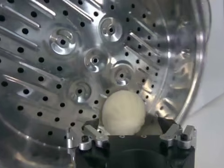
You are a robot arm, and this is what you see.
From where this photo was taken, how far away is the steamer at pixel (43, 68)?
Answer:
about 0.208 m
When you look at this photo, can you tell me which of the two, the surface at (151, 44) or the surface at (186, 26), is positioned farther away from the camera that took it?
Answer:
the surface at (151, 44)
Check which of the surface at (154, 55) and the surface at (97, 56) is farther from the camera.
Answer:
the surface at (154, 55)
Next: the surface at (29, 31) or the surface at (152, 93), which is closer to the camera?
Answer:
the surface at (29, 31)
Range to the surface at (25, 77)?
Answer:
about 0.202 m
From the steamer at pixel (43, 68), how far is the surface at (154, 55)?
Answer:
about 0.182 m
Between the surface at (152, 93) and the surface at (151, 44), what's the distance?
Answer:
about 0.088 m
